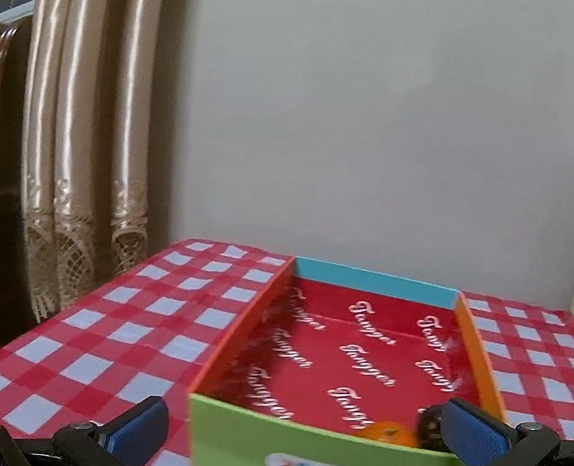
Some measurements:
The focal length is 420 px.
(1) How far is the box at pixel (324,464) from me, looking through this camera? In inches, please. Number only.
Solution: 6.7
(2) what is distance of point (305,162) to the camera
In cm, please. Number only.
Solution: 61.1
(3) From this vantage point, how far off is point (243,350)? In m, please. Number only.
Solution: 0.272
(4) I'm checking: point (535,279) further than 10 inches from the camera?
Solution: yes
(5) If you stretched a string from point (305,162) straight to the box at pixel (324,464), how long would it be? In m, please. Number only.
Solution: 0.488
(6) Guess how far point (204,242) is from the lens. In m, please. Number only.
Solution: 0.605
